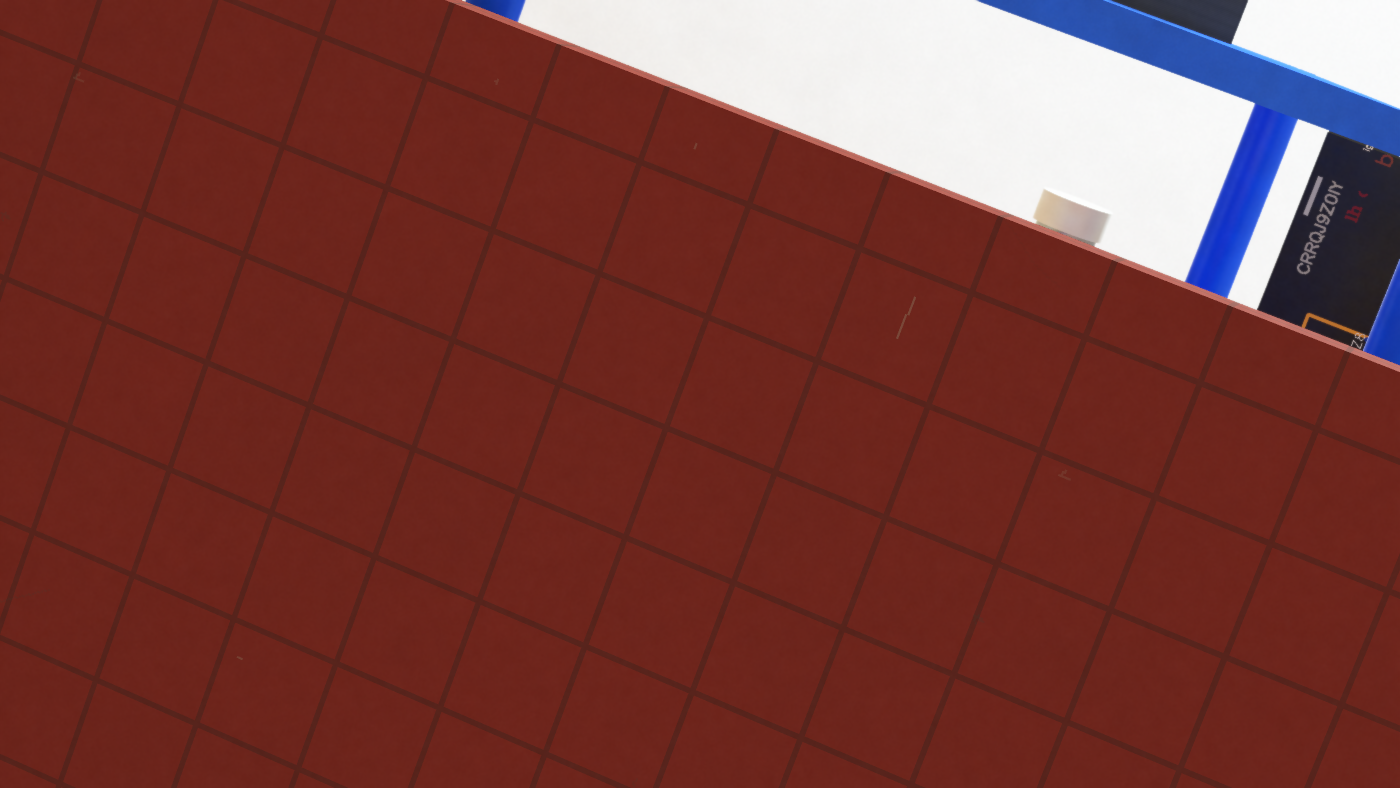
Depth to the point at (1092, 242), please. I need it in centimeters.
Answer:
143 centimeters
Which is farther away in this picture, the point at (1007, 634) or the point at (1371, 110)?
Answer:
the point at (1371, 110)
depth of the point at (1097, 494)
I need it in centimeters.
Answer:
85 centimeters
